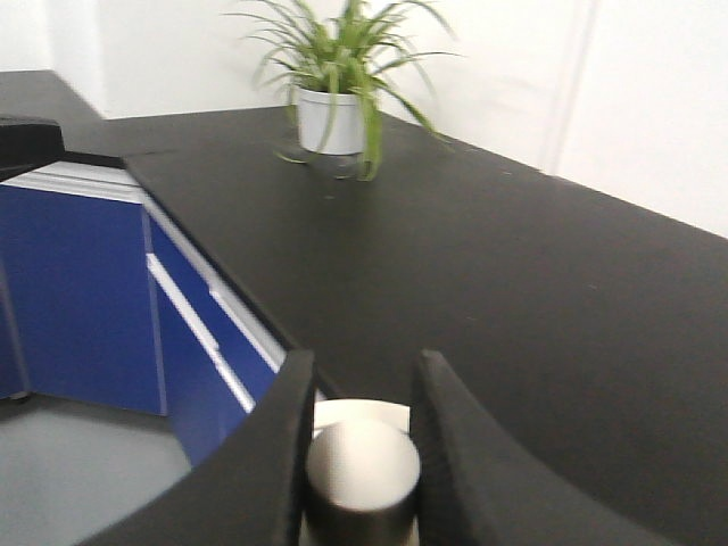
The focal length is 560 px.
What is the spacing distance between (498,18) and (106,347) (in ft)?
3.766

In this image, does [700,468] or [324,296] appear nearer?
[700,468]

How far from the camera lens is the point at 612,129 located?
1045 mm

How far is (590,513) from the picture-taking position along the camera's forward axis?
0.221 ft

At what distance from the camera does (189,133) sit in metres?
1.250

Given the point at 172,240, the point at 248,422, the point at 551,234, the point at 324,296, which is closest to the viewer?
the point at 248,422

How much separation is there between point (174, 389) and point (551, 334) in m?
0.904

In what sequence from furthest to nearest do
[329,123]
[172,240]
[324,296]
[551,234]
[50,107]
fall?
1. [50,107]
2. [329,123]
3. [172,240]
4. [551,234]
5. [324,296]

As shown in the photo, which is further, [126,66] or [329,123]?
[126,66]

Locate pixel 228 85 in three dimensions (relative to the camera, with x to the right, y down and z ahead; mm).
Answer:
(-357, -446, 1498)

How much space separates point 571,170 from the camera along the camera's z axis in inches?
44.65

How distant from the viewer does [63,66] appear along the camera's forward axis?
5.323 ft

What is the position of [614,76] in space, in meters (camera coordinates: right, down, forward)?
(0.454, -0.319, 1.019)

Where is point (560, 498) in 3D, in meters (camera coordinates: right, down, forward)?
(0.025, 0.031, 0.070)

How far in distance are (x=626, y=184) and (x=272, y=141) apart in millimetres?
720

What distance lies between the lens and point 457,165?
3.857 ft

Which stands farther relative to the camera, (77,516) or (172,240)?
(77,516)

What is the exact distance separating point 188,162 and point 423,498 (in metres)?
1.064

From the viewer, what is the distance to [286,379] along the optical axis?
0.103 m

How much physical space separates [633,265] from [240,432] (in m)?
0.832

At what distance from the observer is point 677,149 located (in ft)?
3.138

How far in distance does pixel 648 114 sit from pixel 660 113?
20mm

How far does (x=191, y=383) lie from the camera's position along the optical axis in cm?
109.2
